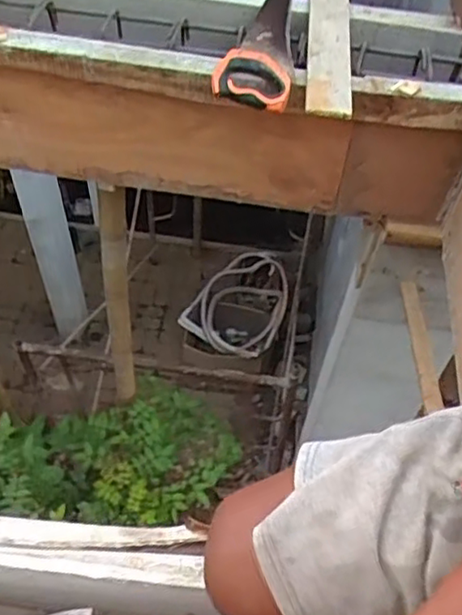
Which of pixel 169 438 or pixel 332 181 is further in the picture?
pixel 169 438

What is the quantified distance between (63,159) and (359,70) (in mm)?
626

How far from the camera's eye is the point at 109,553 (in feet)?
2.129

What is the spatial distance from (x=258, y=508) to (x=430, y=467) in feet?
0.493

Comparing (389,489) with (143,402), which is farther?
(143,402)

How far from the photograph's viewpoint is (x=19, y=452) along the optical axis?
188.7 centimetres

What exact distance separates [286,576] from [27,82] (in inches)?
38.68

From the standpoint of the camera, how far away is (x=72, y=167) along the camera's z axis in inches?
54.13

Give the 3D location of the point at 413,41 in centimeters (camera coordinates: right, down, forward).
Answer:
(36.0, -52.4, 123.8)

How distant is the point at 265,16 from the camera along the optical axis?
124.3cm

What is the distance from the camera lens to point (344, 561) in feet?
1.618

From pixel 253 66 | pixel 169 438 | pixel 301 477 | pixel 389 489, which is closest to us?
pixel 389 489

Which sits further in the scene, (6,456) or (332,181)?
(6,456)

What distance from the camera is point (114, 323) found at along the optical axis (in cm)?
203.8

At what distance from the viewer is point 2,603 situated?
865 millimetres

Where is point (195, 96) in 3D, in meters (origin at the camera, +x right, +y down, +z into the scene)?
(-0.065, -0.389, 1.176)

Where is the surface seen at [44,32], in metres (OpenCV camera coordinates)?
(-0.335, -0.496, 1.148)

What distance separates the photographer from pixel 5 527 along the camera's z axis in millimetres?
663

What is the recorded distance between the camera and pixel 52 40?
1131 mm

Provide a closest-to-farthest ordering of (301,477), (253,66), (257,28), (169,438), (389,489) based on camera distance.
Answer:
1. (389,489)
2. (301,477)
3. (253,66)
4. (257,28)
5. (169,438)

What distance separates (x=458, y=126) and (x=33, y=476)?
1.525 meters

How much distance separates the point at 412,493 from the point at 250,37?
0.957 m

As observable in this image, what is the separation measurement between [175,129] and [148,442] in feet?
4.584
